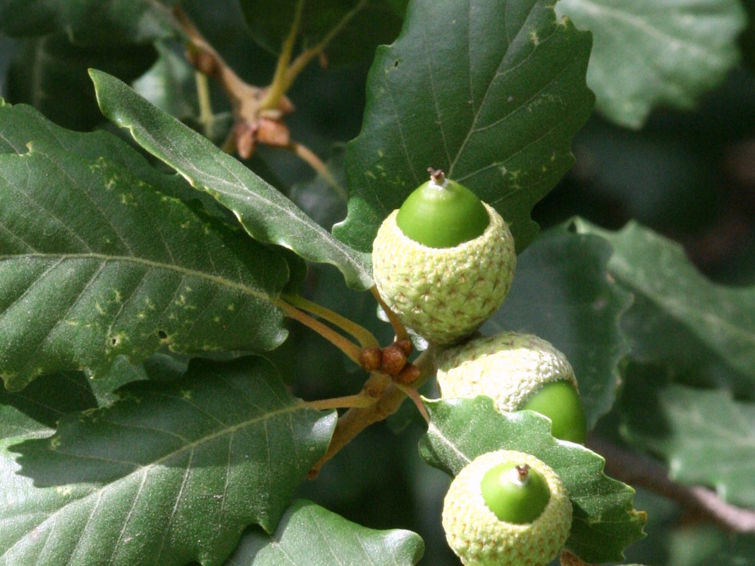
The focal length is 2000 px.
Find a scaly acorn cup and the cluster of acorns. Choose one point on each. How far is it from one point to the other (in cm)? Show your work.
Scaly acorn cup: pixel (443, 260), depth: about 25.1 cm
Cluster of acorns: pixel (502, 486), depth: about 23.7 cm
Offset across the image: about 2.9 cm
Depth offset = 25.1 - 23.7 = 1.4 cm
Distance = sqrt(offset across the image^2 + depth offset^2) = sqrt(2.9^2 + 1.4^2) = 3.2 cm
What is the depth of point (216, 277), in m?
0.257
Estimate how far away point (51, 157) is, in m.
0.245
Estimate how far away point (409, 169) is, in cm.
27.0
